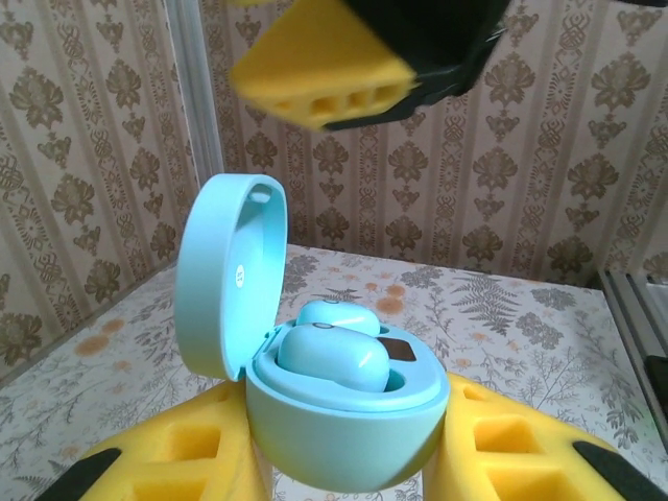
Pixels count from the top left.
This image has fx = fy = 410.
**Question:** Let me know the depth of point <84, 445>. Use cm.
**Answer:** Approx. 40.5 centimetres

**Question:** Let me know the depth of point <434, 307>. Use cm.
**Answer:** Approx. 59.3 centimetres

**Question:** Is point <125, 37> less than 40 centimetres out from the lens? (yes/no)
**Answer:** No

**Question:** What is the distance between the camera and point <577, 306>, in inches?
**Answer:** Approx. 23.1 inches

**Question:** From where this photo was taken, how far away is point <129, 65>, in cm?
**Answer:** Approx. 62.4 centimetres

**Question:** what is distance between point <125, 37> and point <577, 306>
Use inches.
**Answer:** Approx. 30.9 inches

